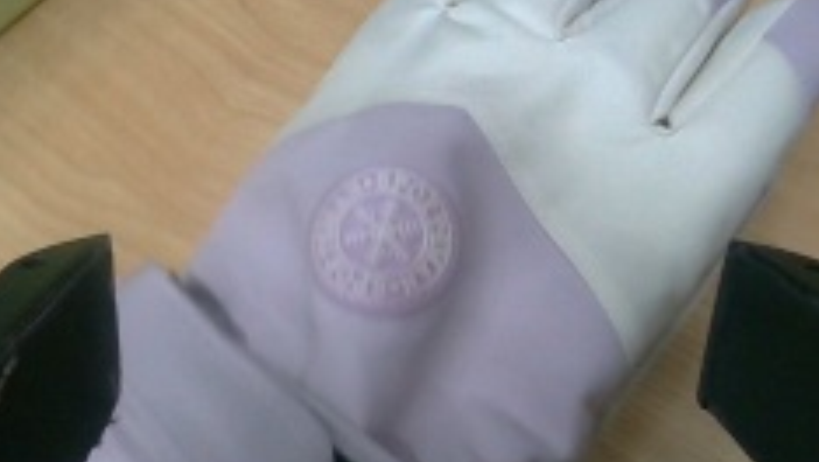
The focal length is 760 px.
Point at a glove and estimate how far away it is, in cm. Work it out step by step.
Pixel: (481, 218)
Edge pixels: (237, 195), (594, 429)
Size in the image = sqrt((594 - 237)^2 + (429 - 195)^2) = 427 px
True size ≈ 9.0 cm
Distance = focal length * true size / size in the image = 760 * 9.0 / 427 = 16.0 cm
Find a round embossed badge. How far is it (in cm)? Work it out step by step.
Pixel: (383, 246)
Edge pixels: (313, 239), (453, 239)
Size in the image = 453 - 313 = 140 px
True size ≈ 2.7 cm
Distance = focal length * true size / size in the image = 760 * 2.7 / 140 = 14.7 cm
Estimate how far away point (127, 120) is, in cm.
28.2
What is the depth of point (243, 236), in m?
0.167
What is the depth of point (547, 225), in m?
0.148
